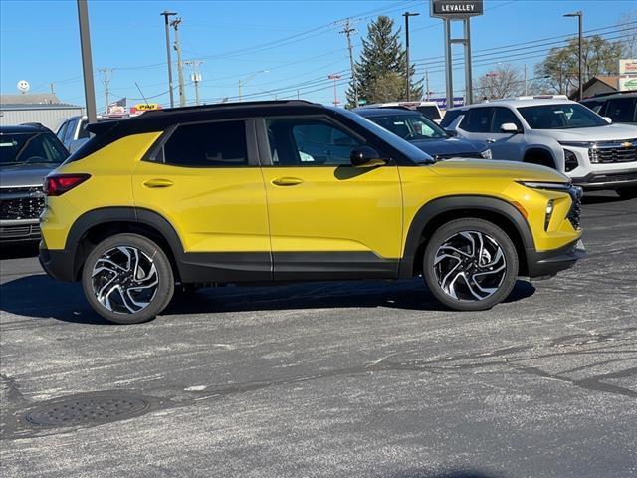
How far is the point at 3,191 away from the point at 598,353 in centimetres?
881

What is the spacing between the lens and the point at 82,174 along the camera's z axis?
287 inches

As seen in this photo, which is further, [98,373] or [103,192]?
[103,192]

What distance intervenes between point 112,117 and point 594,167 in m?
14.9

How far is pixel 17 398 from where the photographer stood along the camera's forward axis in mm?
5473

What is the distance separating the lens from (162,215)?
23.3 feet

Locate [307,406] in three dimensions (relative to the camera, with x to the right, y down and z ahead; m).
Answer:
(-0.07, 0.98, 4.93)

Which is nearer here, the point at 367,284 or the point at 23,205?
the point at 367,284

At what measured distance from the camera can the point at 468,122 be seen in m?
16.5

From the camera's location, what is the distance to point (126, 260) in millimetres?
7266

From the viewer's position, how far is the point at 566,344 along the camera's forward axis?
5.88 metres

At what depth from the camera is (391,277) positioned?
23.1ft

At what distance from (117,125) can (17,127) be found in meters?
7.36

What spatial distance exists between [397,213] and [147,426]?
2939 mm

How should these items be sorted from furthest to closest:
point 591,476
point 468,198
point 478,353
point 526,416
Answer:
point 468,198 → point 478,353 → point 526,416 → point 591,476

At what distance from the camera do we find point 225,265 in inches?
280

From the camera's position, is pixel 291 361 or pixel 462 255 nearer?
pixel 291 361

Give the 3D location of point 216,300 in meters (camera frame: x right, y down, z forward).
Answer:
(-1.01, 0.60, 8.30)

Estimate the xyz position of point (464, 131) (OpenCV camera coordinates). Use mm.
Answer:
(2856, -2096, 16469)

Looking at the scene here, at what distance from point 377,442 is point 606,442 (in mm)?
1125

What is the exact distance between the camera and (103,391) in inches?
216

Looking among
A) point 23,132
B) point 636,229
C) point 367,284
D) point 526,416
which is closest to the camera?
point 526,416

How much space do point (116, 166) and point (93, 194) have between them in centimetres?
31
